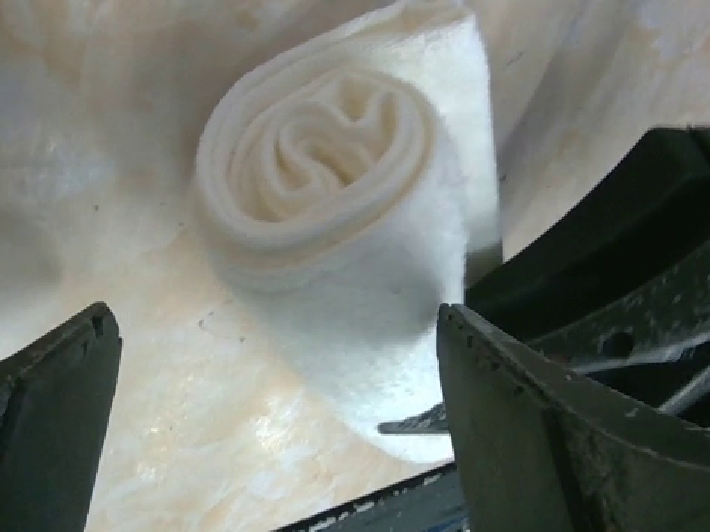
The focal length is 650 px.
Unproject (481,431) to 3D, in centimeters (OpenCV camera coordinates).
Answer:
(2.2, 3.0, 12.1)

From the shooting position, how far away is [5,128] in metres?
0.12

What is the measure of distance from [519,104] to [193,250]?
13.9 cm

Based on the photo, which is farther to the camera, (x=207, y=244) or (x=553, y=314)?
(x=553, y=314)

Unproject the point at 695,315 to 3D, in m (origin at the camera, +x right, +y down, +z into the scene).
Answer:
(0.088, 0.013, 0.181)

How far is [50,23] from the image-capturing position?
0.12 metres

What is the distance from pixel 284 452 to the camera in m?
0.27

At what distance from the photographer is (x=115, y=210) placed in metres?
0.15

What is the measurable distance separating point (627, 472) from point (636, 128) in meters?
0.29

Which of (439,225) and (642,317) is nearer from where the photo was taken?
(439,225)

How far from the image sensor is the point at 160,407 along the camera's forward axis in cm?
20.3

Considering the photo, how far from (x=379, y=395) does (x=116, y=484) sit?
0.09 metres

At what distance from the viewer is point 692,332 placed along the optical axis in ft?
0.59

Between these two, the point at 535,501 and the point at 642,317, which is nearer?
the point at 535,501

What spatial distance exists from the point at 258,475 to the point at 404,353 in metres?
0.12

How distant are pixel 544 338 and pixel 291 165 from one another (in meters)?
0.10

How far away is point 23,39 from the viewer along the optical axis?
4.55 inches

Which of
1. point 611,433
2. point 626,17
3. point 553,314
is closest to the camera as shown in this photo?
point 611,433

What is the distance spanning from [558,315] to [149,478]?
145 mm

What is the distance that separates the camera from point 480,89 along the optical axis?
0.16m

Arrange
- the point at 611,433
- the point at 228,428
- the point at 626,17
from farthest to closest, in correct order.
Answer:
the point at 626,17
the point at 228,428
the point at 611,433

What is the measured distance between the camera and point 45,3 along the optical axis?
115 millimetres

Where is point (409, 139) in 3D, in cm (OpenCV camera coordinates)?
(1.1, -2.8, 14.3)
